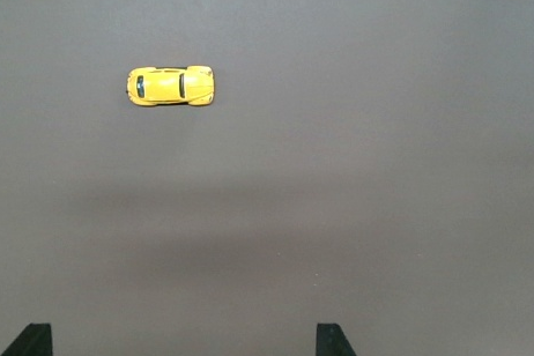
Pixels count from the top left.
- Need to know how long the beetle car is before moving on. In centimeters, please. Round it. Reply in plain English.
- Roughly 10 cm.
- Can you estimate how wide the beetle car actually is? In centimeters, please. Round it. Reply in plain English.
- My estimate is 4 cm.
- Tell me the distance from the viewpoint to the beetle car. In centimeters, please. Round it. Reply in plain English.
- Depth: 53 cm.
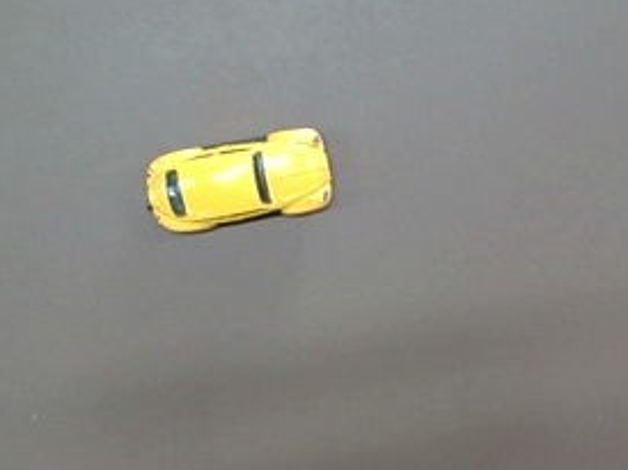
- Tell me the distance from the viewpoint to the beetle car. In centimeters, please. Round it. Reply in plain English.
- Depth: 50 cm.
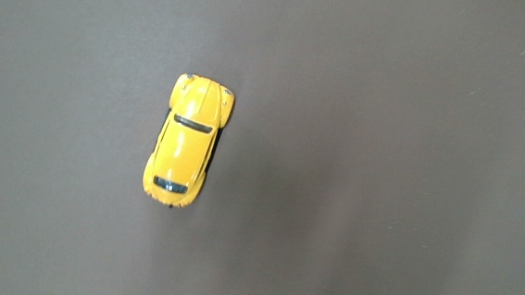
- Tell me the distance from the viewpoint to the beetle car. In centimeters, please. Round it. Reply in plain English.
- Depth: 27 cm.
